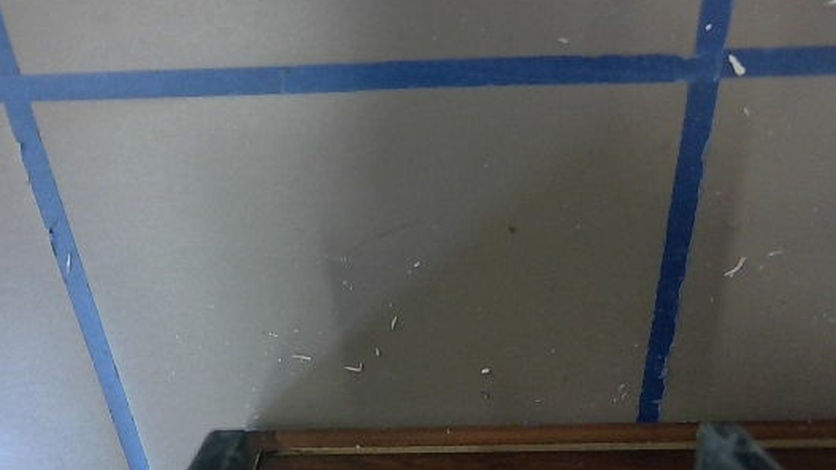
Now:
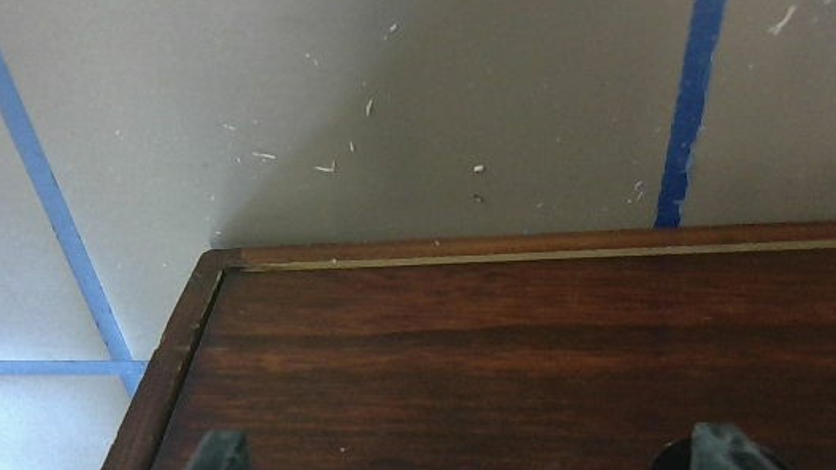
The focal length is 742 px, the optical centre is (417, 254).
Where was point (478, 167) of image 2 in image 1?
[485, 370]
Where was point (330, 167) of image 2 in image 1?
[358, 367]
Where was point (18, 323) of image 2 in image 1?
out of view
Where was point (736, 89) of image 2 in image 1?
[701, 316]
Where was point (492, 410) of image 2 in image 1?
out of view
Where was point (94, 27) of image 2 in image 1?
[166, 258]
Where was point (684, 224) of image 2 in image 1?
[662, 420]
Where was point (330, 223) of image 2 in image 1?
[355, 412]
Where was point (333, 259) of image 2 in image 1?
[357, 445]
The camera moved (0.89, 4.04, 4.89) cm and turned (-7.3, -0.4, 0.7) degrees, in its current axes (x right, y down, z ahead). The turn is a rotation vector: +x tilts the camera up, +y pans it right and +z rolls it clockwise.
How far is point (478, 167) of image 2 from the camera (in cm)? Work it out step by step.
In image 1: (485, 370)
Lens distortion: small
Without the rotation = (485, 370) rotated by (7.3, 0.4, -0.7) degrees = (490, 274)
Parallax in y = 274 - 167 = 107 px
Pixels from centre = 274 - 254 = 20 px
Depth = (focal length * move down - pixels from centre * move ahead) / parallax = (742 * 4.04 - 20 * 4.89) / 107 = (2997.68 - 97.8) / 107 = 2899.88 / 107 = 27.1 cm
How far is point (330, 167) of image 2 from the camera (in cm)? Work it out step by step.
In image 1: (358, 367)
Lens distortion: small
Without the rotation = (358, 367) rotated by (7.3, 0.4, -0.7) degrees = (365, 272)
Parallax in y = 272 - 167 = 105 px
Pixels from centre = 272 - 254 = 18 px
Depth = (focal length * move down - pixels from centre * move ahead) / parallax = (742 * 4.04 - 18 * 4.89) / 105 = (2997.68 - 88.02) / 105 = 2909.66 / 105 = 27.7 cm
